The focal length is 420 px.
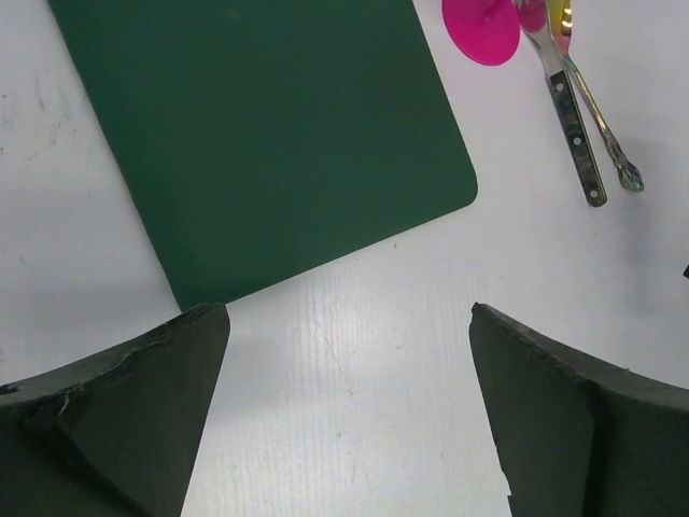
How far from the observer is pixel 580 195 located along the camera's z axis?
0.35 metres

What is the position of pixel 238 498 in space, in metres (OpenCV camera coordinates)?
(-0.059, 0.131, 0.233)

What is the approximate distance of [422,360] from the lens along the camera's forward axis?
28.4 centimetres

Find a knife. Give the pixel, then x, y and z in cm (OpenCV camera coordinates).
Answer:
(571,119), at (18.6, -11.8, 34.4)

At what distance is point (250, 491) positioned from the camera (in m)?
0.24

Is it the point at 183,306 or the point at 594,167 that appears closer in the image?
the point at 183,306

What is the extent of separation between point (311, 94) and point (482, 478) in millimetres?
285

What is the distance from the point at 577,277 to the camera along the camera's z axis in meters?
0.34

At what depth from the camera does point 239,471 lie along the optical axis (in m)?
0.23

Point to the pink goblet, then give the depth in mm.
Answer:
(484,27), 325 mm

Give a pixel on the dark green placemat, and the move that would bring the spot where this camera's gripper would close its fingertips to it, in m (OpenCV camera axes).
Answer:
(269, 140), offset (-0.045, -0.090, 0.101)

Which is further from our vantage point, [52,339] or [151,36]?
[151,36]

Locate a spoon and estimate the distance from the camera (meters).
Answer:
[614,151], 0.371 meters

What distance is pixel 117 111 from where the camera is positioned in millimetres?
220

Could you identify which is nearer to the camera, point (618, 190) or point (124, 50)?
point (124, 50)

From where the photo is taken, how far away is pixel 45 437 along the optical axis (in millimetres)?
62

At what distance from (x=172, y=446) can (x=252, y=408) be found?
13.9 centimetres

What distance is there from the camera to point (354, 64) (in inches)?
10.88

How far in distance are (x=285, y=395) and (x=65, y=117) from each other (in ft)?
0.63

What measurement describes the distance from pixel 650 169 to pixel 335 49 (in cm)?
32.1

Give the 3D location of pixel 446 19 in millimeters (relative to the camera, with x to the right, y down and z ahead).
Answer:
(76, -181, 312)
